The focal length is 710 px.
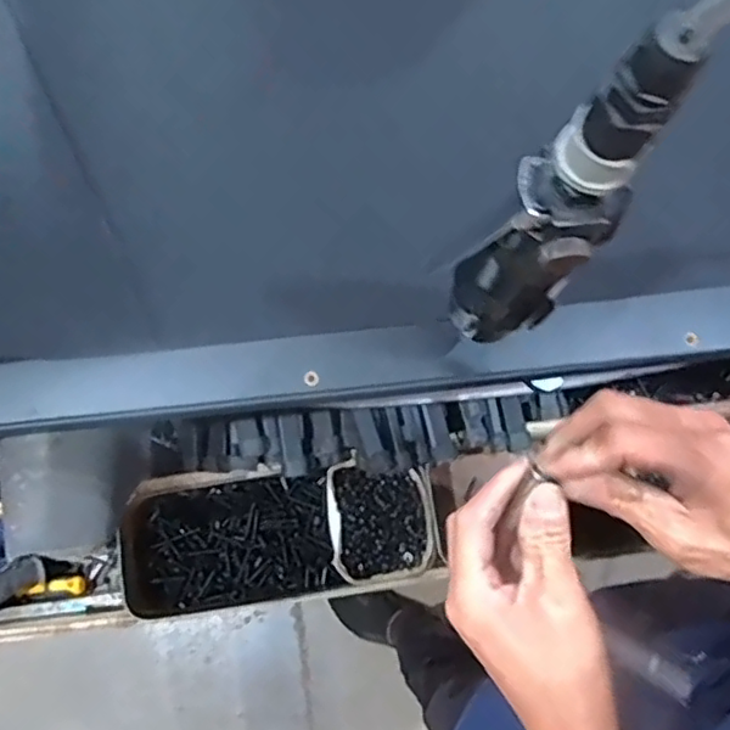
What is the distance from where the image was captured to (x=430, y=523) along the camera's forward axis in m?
0.723

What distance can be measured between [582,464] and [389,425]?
328 millimetres

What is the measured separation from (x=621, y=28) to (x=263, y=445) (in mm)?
465

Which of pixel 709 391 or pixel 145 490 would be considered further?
pixel 709 391

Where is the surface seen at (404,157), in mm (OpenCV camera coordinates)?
(31, -165, 564)

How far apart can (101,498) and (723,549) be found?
413 mm

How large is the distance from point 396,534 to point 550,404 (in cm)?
22.2

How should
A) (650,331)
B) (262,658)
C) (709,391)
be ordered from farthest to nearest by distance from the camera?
1. (262,658)
2. (709,391)
3. (650,331)

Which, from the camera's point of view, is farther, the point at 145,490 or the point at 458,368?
the point at 145,490

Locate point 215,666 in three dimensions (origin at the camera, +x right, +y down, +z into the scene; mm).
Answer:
(-273, 552, 1299)

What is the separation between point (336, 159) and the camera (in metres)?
0.558

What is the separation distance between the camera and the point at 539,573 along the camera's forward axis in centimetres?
36.5

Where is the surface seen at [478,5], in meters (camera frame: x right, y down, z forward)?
(0.084, -0.266, 0.523)

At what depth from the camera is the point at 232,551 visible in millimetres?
746

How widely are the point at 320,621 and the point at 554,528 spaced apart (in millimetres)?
1029

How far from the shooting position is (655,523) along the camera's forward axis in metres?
0.362

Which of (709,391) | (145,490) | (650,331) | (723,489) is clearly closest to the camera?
(723,489)

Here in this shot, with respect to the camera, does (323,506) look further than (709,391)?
No

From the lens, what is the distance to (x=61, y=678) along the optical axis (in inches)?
53.86

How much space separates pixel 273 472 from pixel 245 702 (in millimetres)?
776

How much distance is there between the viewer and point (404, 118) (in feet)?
1.824

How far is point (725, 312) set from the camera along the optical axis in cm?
48.4

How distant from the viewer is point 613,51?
0.514 m
